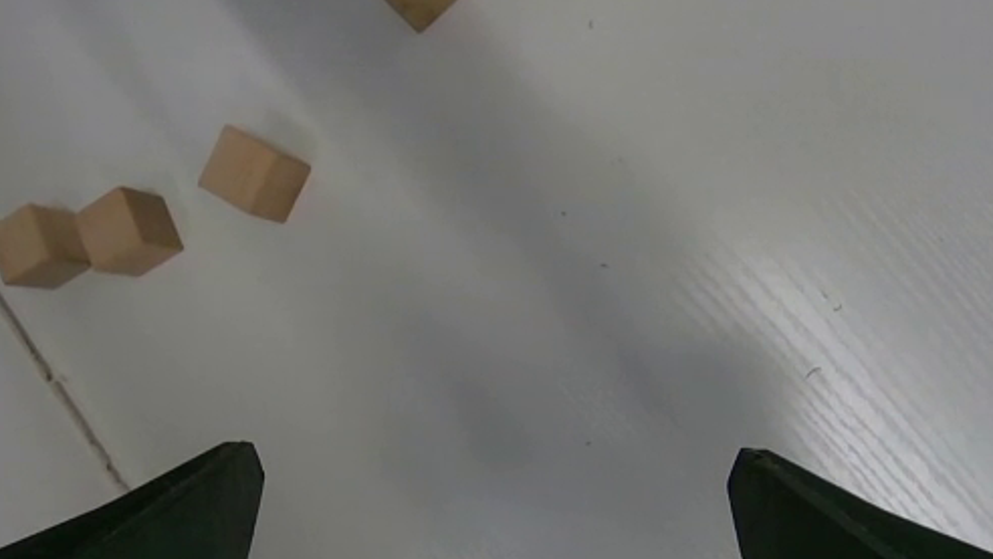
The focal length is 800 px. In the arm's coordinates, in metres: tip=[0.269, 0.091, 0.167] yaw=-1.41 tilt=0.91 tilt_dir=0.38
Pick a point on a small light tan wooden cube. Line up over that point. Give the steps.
Small light tan wooden cube: pixel (128, 227)
Spot straight below the gripper: (611, 419)
Error right in the picture ~ -0.213 m
Error up in the picture ~ 0.086 m
Picture right, in the arm's axes = (cos(yaw), sin(yaw)) = (cos(-1.41), sin(-1.41)) = (0.160, -0.987)
Picture up, in the arm's axes = (-sin(yaw), cos(yaw)) = (0.987, 0.160)
Move = error right * picture right + error up * picture up = -0.213 * (0.160, -0.987) + 0.086 * (0.987, 0.160) = (0.051, 0.224) m
Goal = tip + move = (0.269, 0.091) + (0.051, 0.224) = (0.320, 0.315) m
Distance to move = sqrt(0.051**2 + 0.224**2) = 0.230 m
Already lined up (within 0.02 m)? 0.230 >= 0.02, so no
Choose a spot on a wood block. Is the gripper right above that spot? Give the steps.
Wood block: pixel (37, 249)
Spot straight below the gripper: (611, 419)
Error right in the picture ~ -0.264 m
Error up in the picture ~ 0.078 m
Picture right, in the arm's axes = (cos(yaw), sin(yaw)) = (cos(-1.41), sin(-1.41)) = (0.160, -0.987)
Picture up, in the arm's axes = (-sin(yaw), cos(yaw)) = (0.987, 0.160)
Move = error right * picture right + error up * picture up = -0.264 * (0.160, -0.987) + 0.078 * (0.987, 0.160) = (0.035, 0.273) m
Goal = tip + move = (0.269, 0.091) + (0.035, 0.273) = (0.304, 0.364) m
Distance to move = sqrt(0.035**2 + 0.273**2) = 0.275 m
Lined up (within 0.02 m)? 0.275 >= 0.02, so no
